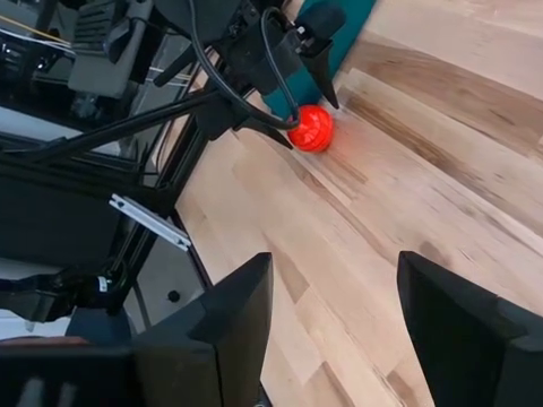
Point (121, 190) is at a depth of 636 mm.
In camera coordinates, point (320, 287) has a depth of 394 mm.
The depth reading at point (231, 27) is 335 mm.
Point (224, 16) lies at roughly 326 mm from the camera.
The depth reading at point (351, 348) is 349 mm.
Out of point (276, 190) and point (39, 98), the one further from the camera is point (39, 98).
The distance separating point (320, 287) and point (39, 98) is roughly 3572 mm.
